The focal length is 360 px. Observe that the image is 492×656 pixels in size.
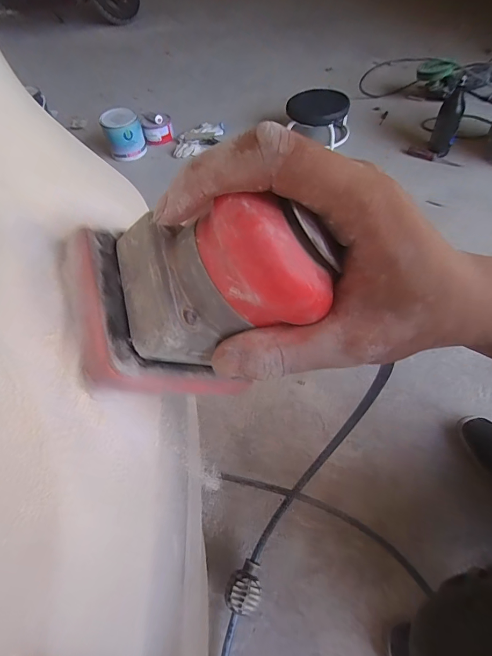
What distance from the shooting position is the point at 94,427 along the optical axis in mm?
124

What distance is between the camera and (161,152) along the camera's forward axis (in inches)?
59.80

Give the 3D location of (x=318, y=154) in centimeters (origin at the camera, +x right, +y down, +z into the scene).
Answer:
(2.3, -5.6, 11.4)

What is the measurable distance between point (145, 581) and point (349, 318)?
0.117 m

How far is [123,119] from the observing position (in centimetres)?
145.5

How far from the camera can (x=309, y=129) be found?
1434 mm

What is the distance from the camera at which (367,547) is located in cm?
64.4

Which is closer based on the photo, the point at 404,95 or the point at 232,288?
the point at 232,288

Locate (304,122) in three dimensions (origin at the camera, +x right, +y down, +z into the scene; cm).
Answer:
(23.2, -82.1, 141.7)

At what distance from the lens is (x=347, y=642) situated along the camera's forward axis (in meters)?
0.555

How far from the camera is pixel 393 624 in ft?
1.862

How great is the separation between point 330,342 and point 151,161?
1650mm

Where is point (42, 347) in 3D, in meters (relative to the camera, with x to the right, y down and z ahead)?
(-0.072, 0.007, 0.125)

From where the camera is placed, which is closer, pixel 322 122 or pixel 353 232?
pixel 353 232

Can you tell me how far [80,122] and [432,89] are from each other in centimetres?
169.1

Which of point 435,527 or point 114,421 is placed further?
point 435,527

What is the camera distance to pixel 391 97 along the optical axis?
5.652 feet

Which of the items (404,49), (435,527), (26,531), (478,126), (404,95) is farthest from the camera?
(404,49)

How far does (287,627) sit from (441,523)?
1.111 ft

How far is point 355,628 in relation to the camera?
56.5cm

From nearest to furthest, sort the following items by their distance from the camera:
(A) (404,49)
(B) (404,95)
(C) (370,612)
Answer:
1. (C) (370,612)
2. (B) (404,95)
3. (A) (404,49)

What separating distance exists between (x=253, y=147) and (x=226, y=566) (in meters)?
0.706
